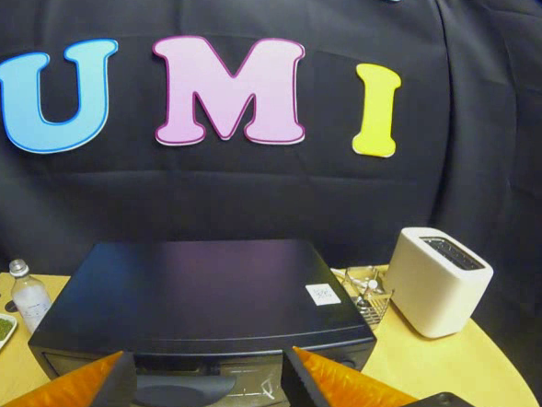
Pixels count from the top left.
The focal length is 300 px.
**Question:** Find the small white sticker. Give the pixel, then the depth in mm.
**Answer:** (x=322, y=294), 281 mm

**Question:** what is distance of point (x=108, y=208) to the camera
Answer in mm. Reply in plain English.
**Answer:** The distance between the lens and point (x=108, y=208) is 669 mm.

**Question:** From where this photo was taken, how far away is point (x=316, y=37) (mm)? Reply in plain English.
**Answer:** Relative to the camera, point (x=316, y=37) sits at a depth of 701 mm.

